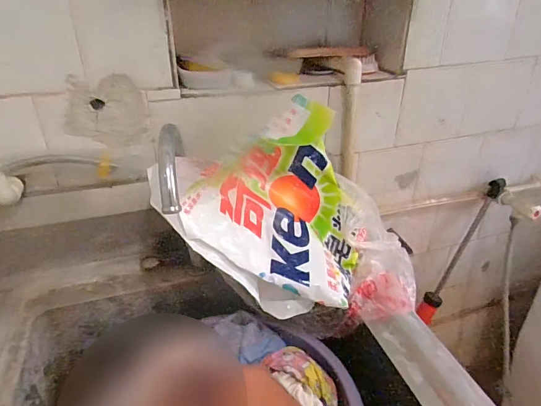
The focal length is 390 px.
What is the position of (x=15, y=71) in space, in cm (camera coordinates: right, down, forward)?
(-34.7, -17.9, 52.8)

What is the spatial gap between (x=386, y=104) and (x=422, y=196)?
23.5 centimetres

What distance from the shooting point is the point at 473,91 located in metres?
0.73

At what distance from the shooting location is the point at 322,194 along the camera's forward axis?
61.7cm

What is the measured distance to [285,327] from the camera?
604mm

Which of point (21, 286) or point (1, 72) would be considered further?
point (21, 286)

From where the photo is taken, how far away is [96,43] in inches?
21.05

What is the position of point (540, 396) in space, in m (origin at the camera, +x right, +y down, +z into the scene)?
(0.664, 0.477, 0.955)

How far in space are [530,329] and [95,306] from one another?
0.96m

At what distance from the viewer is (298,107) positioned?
57.4cm

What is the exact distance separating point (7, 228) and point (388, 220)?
710 millimetres

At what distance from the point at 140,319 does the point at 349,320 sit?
1.075 ft

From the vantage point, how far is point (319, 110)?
55.9 centimetres

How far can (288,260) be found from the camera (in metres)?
0.55

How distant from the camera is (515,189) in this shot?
90.1 centimetres

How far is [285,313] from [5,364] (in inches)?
14.04

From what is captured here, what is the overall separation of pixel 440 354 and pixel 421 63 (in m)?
0.47

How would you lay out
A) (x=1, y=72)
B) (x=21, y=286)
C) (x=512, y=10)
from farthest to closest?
(x=512, y=10), (x=21, y=286), (x=1, y=72)

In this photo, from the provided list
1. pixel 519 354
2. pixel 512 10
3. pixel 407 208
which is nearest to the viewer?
pixel 512 10

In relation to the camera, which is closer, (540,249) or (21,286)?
(21,286)

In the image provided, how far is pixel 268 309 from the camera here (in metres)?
0.53

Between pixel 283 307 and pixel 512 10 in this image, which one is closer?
pixel 283 307

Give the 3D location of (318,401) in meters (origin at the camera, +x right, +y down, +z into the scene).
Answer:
(0.060, 0.250, 0.488)
